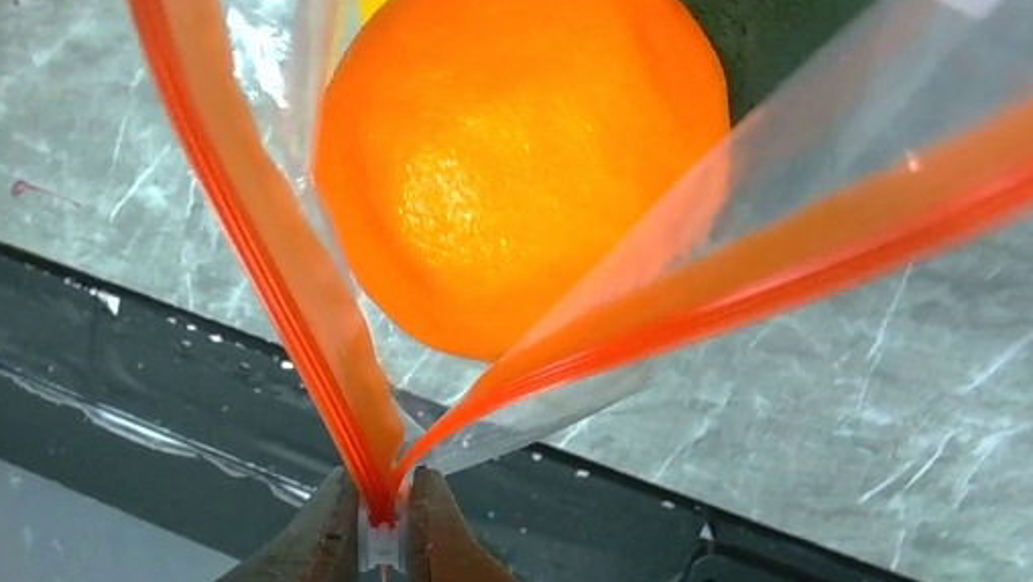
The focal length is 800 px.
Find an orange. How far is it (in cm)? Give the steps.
Position in the image: (531, 88)
Edges: (385, 6), (616, 240)
Span in the image = sqrt((616 - 385)**2 + (240 - 6)**2) = 329 px
True span ~ 5.2 cm
Depth = focal length * true span / span in the image = 800 * 5.2 / 329 = 12.6 cm
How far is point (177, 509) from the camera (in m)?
0.419
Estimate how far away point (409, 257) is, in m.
0.128
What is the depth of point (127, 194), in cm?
37.0
